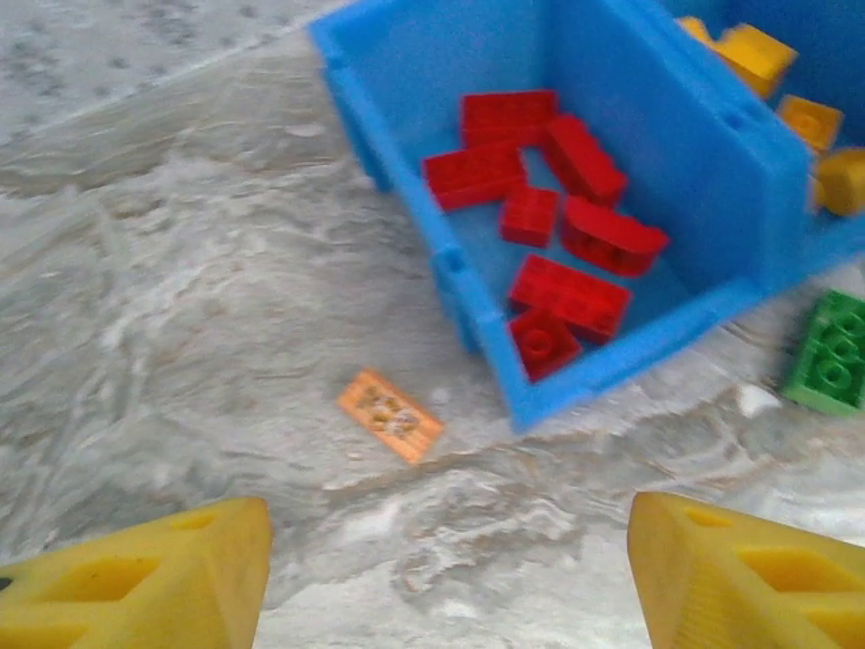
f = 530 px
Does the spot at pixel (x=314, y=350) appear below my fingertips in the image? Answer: No
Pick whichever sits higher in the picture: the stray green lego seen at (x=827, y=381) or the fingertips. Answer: The stray green lego seen at (x=827, y=381)
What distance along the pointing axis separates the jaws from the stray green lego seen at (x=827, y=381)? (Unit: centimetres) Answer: 17.1 centimetres
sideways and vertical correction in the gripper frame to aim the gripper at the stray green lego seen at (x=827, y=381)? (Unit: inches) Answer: Right 8.0 inches; down 2.9 inches
